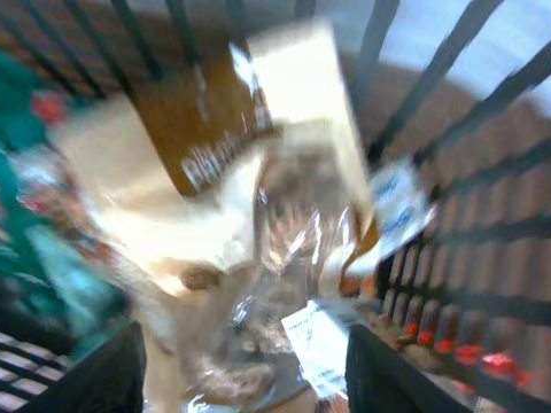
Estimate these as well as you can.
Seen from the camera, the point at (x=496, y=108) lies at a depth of 0.189 m.
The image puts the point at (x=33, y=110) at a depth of 0.243 m.
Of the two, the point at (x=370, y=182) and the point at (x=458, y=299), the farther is the point at (x=370, y=182).
